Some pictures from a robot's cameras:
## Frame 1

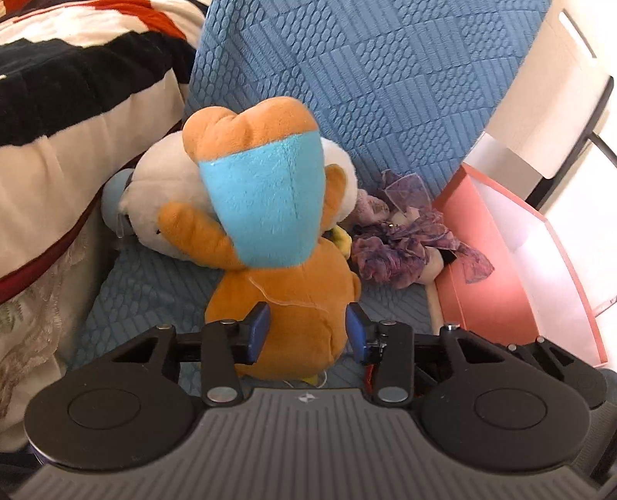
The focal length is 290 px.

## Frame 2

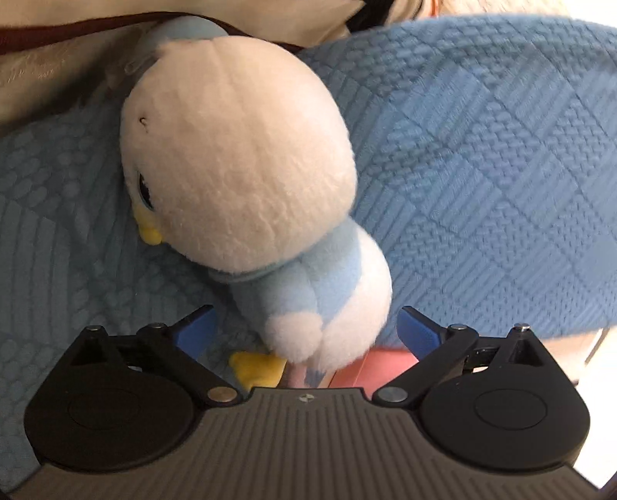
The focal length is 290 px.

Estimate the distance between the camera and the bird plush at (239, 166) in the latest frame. about 9.8cm
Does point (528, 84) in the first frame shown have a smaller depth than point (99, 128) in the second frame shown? no
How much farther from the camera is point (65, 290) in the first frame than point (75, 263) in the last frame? 4.4cm
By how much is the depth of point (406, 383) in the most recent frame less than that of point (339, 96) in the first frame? 22.5cm
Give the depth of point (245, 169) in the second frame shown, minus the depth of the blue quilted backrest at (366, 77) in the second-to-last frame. -17.7cm
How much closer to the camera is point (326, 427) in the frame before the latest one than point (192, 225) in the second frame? 5.6cm
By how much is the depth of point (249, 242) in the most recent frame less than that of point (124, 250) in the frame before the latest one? 13.1cm
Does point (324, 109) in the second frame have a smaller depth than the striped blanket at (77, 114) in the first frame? yes
